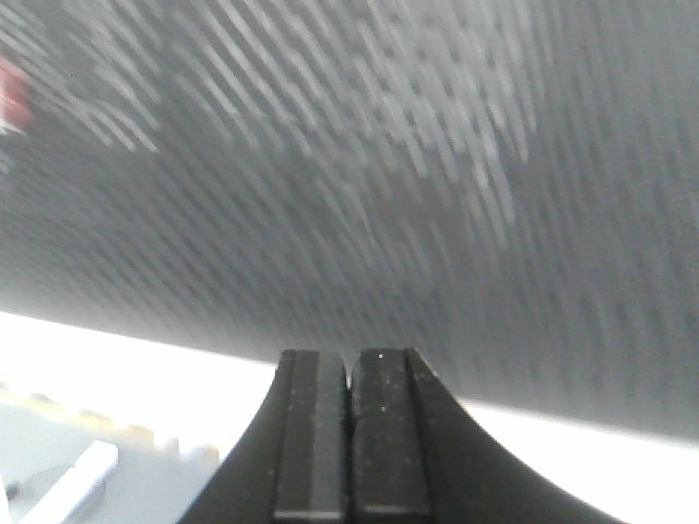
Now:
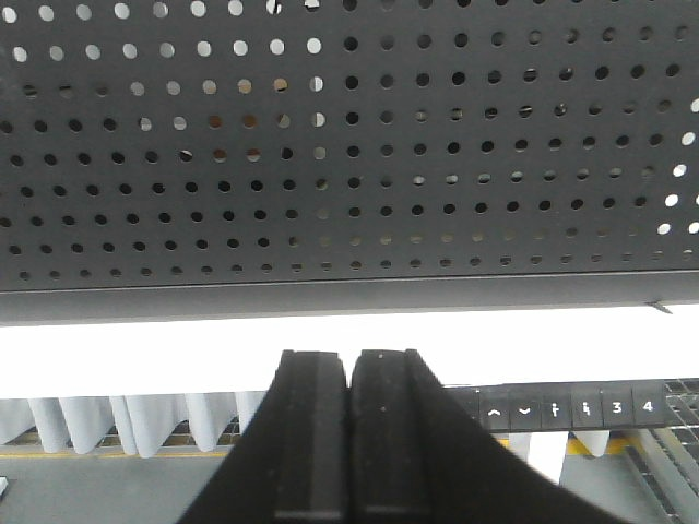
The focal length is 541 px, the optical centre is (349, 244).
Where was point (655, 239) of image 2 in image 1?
out of view
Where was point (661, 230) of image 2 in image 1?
out of view
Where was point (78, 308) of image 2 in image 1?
[239, 340]
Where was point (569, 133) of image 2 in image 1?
out of view
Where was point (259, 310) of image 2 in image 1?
hidden
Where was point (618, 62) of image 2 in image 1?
out of view
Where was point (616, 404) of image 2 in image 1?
out of view
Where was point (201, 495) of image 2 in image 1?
on the gripper
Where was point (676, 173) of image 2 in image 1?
out of view
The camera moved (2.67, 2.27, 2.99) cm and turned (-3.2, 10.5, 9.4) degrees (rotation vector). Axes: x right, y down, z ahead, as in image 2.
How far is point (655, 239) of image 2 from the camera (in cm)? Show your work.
Match in image 1: out of view, so can't triangulate
Estimated depth: about 27.9 cm
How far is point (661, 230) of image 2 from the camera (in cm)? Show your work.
Match in image 1: out of view, so can't triangulate
Estimated depth: about 27.9 cm
